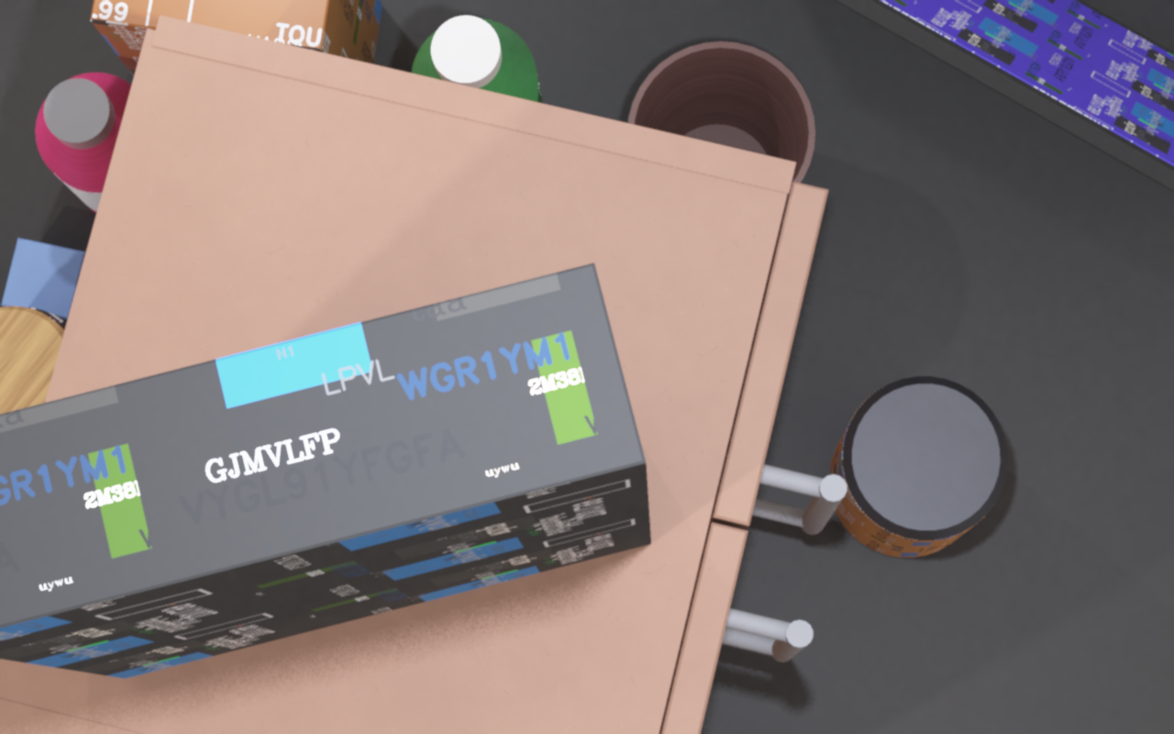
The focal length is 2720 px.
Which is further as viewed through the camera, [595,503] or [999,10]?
[999,10]

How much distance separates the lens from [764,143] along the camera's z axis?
1337 mm

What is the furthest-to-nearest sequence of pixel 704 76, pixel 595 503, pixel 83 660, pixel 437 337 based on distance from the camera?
pixel 704 76
pixel 83 660
pixel 595 503
pixel 437 337

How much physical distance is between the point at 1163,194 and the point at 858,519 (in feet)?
0.785

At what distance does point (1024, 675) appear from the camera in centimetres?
130.7

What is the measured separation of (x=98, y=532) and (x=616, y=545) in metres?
0.282

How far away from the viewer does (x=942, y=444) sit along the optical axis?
1214 mm

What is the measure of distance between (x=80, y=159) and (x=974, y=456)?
0.430 metres

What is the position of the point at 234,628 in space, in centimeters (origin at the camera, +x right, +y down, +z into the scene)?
(-12.0, 8.9, 92.7)

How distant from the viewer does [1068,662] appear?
4.288 feet

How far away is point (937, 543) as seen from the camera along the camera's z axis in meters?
1.239

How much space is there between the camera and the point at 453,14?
1.362m

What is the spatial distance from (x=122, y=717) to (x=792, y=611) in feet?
1.320

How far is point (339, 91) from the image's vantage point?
1.052m

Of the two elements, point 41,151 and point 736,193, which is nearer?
point 736,193

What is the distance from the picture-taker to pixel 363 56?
132.3 cm

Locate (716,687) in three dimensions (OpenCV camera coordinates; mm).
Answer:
(62, 154, 1310)
